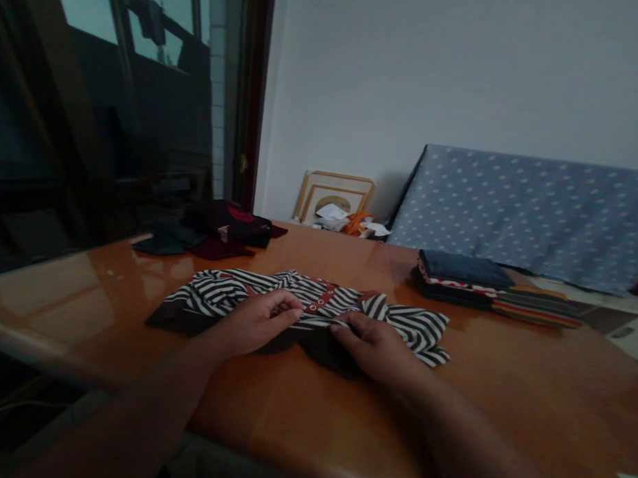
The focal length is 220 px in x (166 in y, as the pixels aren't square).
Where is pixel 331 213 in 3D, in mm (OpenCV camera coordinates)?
(83, -233, 1519)

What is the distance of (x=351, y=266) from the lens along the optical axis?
65.8 cm

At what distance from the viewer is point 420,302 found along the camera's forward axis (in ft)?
1.75

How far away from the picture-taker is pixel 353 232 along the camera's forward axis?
1.36 m

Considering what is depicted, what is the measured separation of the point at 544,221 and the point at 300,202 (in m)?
1.38

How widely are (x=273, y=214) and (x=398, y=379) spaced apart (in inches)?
64.14

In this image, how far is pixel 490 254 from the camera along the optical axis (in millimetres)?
1399

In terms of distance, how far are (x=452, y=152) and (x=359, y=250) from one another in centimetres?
89.1

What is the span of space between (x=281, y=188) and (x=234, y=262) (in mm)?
1214

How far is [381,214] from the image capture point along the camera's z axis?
58.86 inches

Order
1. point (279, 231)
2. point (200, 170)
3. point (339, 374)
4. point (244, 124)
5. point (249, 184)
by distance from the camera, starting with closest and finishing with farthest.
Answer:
point (339, 374) < point (279, 231) < point (244, 124) < point (249, 184) < point (200, 170)

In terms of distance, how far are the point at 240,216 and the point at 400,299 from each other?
20.13 inches

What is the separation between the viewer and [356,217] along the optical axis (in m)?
1.48

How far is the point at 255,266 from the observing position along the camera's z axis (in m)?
0.56

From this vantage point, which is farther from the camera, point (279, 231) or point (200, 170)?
point (200, 170)

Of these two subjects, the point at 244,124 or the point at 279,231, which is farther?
the point at 244,124

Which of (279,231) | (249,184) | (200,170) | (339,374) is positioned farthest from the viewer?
(200,170)

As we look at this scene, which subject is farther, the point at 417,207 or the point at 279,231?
the point at 417,207

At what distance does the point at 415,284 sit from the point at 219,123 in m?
1.48

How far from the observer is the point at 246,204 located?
4.815ft

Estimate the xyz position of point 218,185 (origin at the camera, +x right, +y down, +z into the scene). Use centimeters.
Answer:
(-69.5, -49.8, 148.0)

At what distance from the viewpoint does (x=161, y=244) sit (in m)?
0.54

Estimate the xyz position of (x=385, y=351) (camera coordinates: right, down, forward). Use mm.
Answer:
(77, 175, 264)
